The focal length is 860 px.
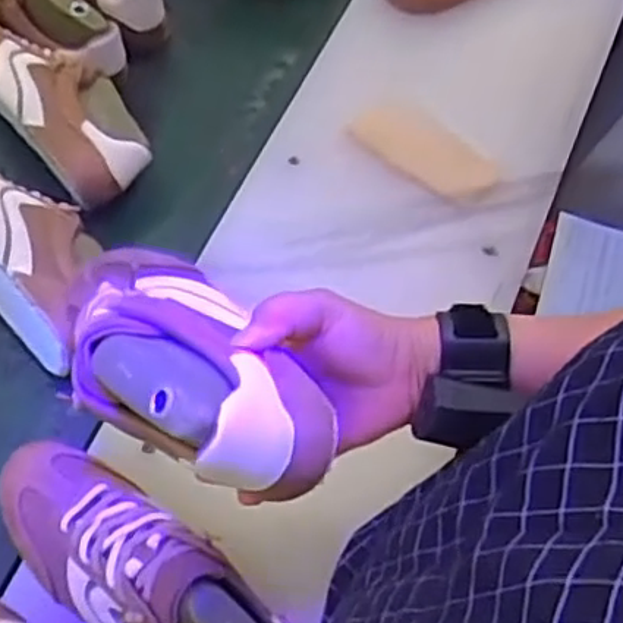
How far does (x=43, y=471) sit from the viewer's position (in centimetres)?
55.0

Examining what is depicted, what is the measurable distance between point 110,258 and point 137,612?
217mm

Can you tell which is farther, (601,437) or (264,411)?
(264,411)

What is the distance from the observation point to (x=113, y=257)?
1.761 feet

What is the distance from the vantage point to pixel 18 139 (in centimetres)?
80.3

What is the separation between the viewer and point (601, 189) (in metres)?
1.053

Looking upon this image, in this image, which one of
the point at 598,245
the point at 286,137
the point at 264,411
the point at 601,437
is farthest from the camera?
the point at 598,245

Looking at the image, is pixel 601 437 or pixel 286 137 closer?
pixel 601 437

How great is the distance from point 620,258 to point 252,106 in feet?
1.628

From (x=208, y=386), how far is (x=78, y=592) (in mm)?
217

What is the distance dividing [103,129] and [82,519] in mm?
362

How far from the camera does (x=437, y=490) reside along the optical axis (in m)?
0.360

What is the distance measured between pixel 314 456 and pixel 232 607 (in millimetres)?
149

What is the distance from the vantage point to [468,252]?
739mm

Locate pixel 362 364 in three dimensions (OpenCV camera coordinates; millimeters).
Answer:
(26, 28, 451)

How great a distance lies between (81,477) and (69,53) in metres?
0.428

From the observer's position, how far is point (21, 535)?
0.533 metres

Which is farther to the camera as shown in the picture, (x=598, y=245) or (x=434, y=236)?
(x=598, y=245)

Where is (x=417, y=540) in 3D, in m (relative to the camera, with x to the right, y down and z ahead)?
(0.044, 0.095, 0.356)

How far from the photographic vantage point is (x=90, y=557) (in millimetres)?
514

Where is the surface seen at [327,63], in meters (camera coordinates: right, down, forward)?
(0.014, -0.239, 0.849)

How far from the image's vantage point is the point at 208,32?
89.0 cm

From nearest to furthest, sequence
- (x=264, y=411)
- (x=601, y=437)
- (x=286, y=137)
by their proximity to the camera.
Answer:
(x=601, y=437) → (x=264, y=411) → (x=286, y=137)
